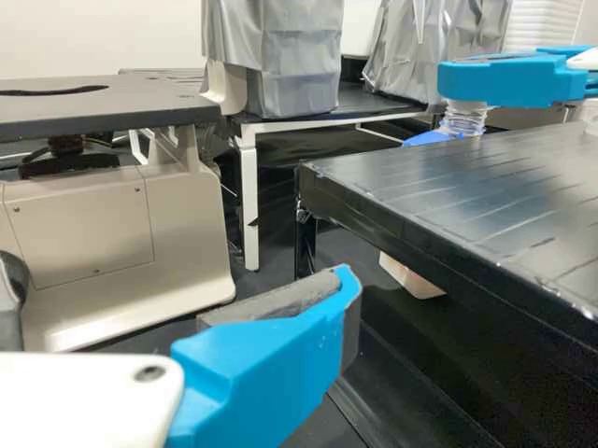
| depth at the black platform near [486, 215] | 7.7 inches |
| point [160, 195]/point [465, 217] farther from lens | point [160, 195] |
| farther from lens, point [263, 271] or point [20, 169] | point [263, 271] |
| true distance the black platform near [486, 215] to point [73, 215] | 10.9 inches |
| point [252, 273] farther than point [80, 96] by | 5.0 inches |
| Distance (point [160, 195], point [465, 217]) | 9.1 inches |
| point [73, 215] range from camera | 11.9 inches |
